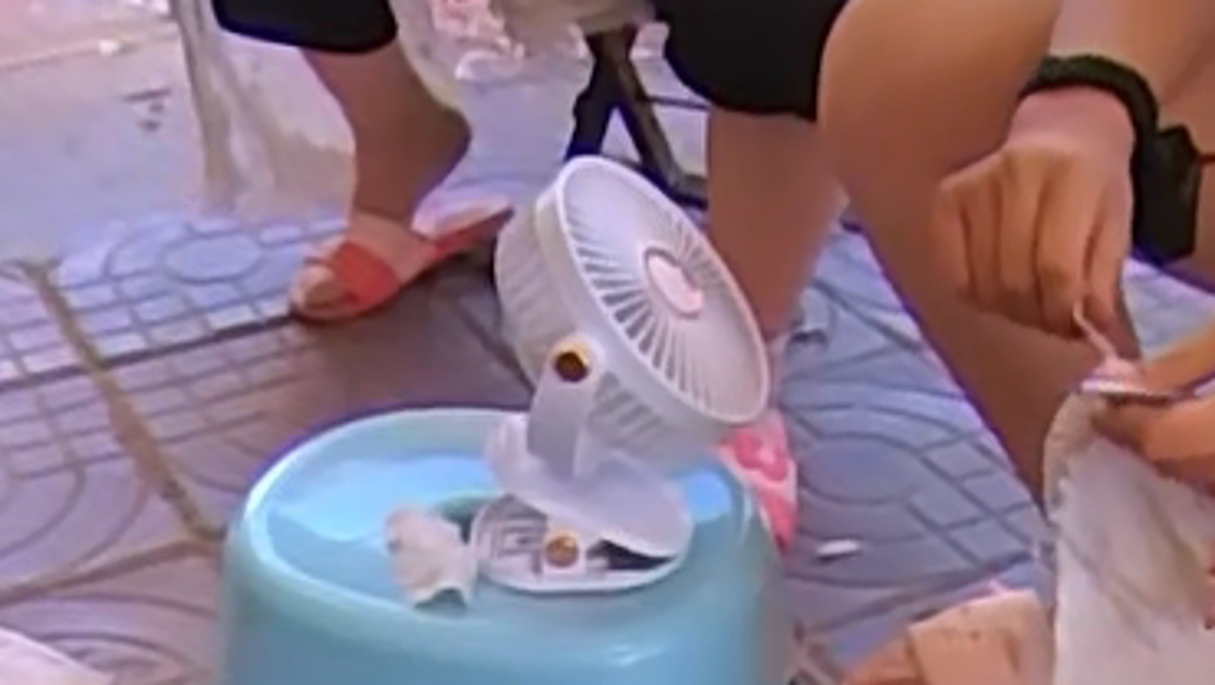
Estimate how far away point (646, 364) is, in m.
0.88
